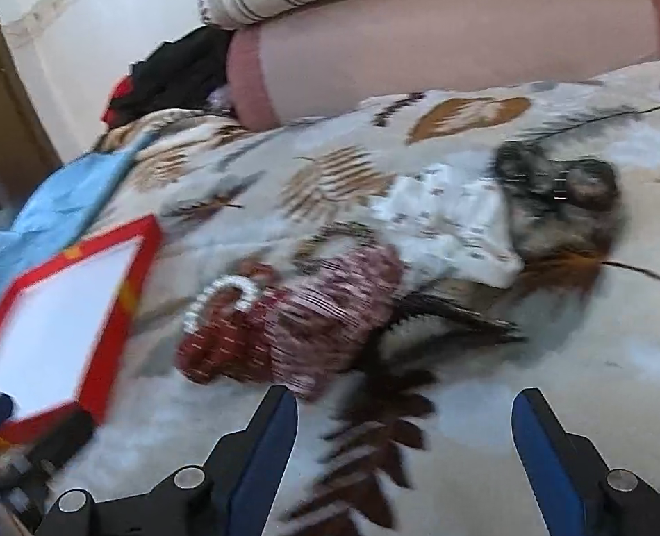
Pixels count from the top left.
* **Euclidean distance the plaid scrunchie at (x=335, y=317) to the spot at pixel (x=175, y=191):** 47.1 cm
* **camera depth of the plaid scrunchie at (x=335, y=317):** 16.3 cm
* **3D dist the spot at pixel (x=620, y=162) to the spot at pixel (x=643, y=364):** 21.0 cm
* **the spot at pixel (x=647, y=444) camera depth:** 13.4 cm
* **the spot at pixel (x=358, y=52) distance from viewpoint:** 58.8 cm
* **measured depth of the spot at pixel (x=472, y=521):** 14.6 cm
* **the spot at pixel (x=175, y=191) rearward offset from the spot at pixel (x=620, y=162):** 27.0 cm
